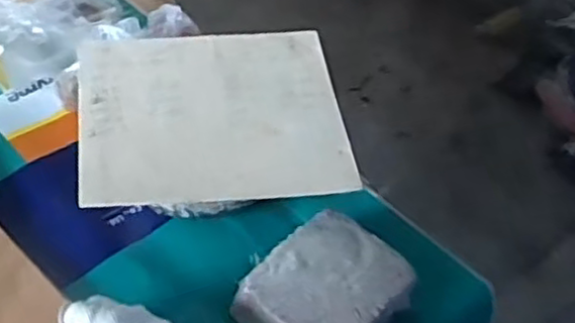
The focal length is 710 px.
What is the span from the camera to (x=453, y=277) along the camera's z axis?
30.03 inches

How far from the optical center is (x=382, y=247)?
2.378 ft

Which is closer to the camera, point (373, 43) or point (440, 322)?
point (440, 322)

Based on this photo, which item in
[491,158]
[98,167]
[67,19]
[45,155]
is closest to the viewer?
[98,167]

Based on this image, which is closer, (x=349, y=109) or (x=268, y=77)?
(x=268, y=77)

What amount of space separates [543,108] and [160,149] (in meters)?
1.411

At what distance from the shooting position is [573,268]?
169.0cm

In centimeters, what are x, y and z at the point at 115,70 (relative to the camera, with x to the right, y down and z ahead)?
(-19.1, -10.2, 77.9)

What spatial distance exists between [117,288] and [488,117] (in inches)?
50.93

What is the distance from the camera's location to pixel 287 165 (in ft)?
2.412

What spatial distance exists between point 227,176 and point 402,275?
19.7 cm

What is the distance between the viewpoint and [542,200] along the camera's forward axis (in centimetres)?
173.8

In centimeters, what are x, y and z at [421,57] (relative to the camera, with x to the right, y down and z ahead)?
(39.4, -30.8, 219.0)

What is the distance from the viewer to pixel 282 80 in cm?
81.2

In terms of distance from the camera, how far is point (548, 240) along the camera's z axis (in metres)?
1.726

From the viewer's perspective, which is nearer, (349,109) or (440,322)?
(440,322)

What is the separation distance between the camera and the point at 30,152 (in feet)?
2.564

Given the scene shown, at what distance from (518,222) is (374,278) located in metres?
1.170

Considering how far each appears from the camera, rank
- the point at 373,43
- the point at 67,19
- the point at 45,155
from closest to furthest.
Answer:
the point at 45,155, the point at 67,19, the point at 373,43

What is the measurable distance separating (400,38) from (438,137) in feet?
1.394

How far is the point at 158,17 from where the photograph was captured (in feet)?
2.992

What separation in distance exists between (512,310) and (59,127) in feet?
4.346

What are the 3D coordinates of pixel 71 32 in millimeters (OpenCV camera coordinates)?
(-264, -158, 853)
